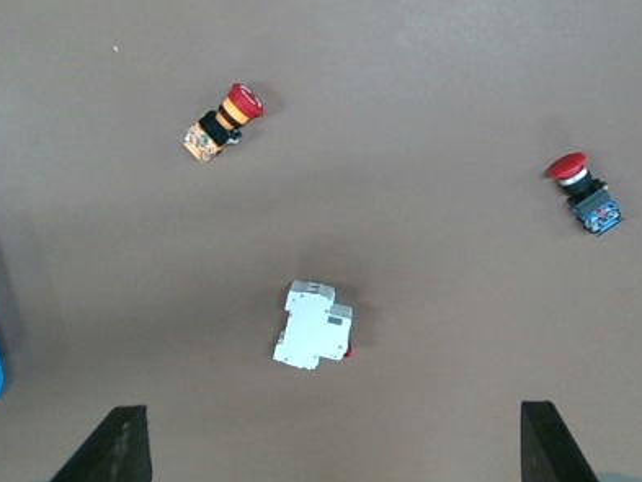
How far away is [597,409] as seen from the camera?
66.4 centimetres

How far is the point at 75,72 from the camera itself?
623 millimetres

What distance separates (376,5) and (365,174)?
16.2 centimetres

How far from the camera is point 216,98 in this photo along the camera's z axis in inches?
24.32

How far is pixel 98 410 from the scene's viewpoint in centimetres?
70.9

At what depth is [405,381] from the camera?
0.67 m

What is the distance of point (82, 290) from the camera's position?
677mm

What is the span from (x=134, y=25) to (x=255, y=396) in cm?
39.5

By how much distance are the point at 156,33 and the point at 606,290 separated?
0.52 m

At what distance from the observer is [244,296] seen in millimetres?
665

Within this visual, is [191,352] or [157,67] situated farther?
[191,352]

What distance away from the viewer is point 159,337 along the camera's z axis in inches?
26.89

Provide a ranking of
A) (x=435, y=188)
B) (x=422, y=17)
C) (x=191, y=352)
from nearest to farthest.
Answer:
(x=422, y=17) → (x=435, y=188) → (x=191, y=352)

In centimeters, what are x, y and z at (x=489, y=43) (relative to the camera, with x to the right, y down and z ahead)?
(16.2, -19.0, 58.2)

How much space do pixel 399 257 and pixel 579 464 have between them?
52.4 cm

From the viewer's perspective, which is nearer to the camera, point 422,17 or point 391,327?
point 422,17

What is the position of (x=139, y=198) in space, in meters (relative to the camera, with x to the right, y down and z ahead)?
(-0.180, -0.044, 0.648)

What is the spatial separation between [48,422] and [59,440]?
23 millimetres

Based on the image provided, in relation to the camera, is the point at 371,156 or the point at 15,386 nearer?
the point at 371,156

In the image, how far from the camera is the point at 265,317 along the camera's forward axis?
0.67 metres

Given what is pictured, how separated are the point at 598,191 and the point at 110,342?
517mm

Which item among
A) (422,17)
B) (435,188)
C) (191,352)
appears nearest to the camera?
(422,17)

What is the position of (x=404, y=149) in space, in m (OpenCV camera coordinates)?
(0.083, -0.091, 0.614)
